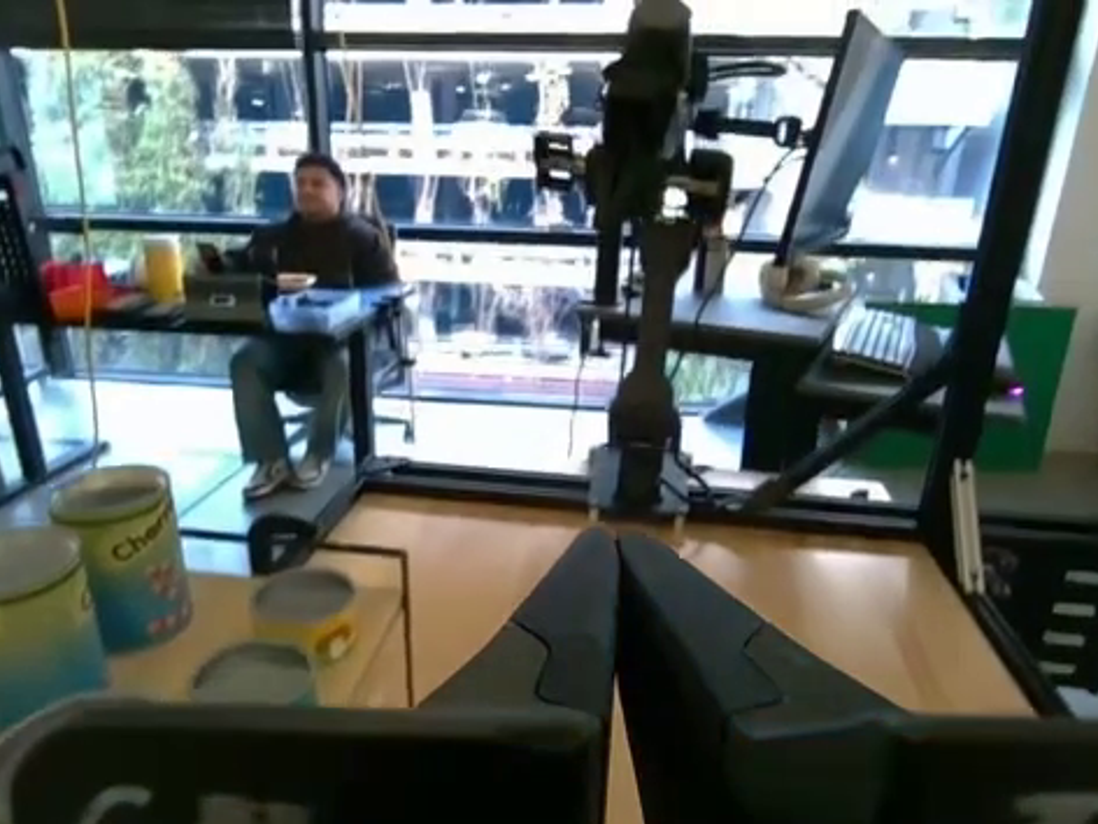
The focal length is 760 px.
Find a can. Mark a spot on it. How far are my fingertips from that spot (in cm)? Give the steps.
Where the fingertips would meet: pixel (607, 558), depth ≈ 11.0 cm
Can: pixel (115, 503), depth ≈ 44.2 cm
Ahead = object depth − fingertip depth = 44.2 − 11.0 = 33.2 cm
Right of the fingertips ≈ -25.9 cm
Down from the fingertips ≈ 2.6 cm
Total distance = √(ahead² + right² + down²) = √(33.2² + (-25.9)² + 2.6²) = 42.2 cm
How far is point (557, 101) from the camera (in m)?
3.336
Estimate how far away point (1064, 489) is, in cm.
310.7
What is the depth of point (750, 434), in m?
1.356
